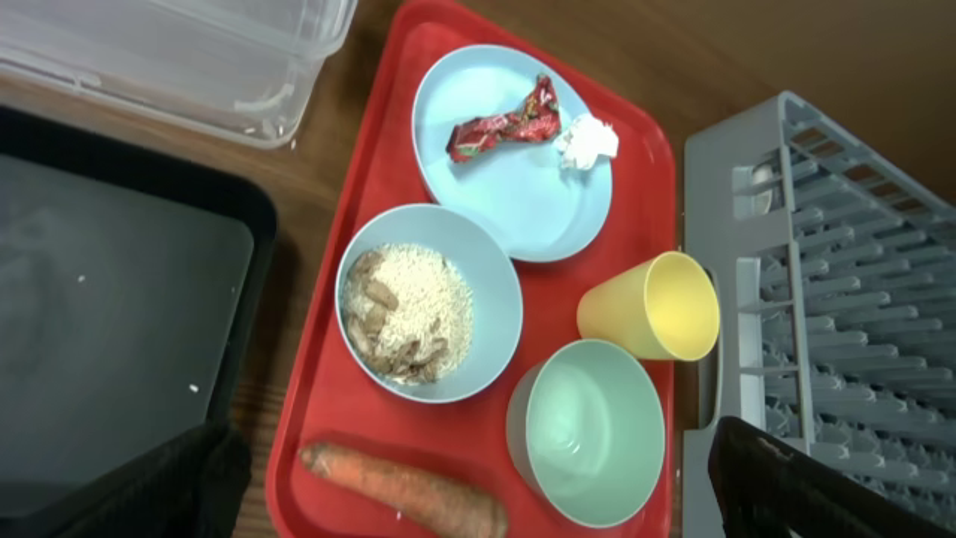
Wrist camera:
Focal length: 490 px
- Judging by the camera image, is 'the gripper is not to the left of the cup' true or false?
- false
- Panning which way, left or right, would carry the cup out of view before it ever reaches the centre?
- left
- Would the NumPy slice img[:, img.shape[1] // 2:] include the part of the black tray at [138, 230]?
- no
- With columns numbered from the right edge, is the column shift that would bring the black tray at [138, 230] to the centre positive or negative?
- negative
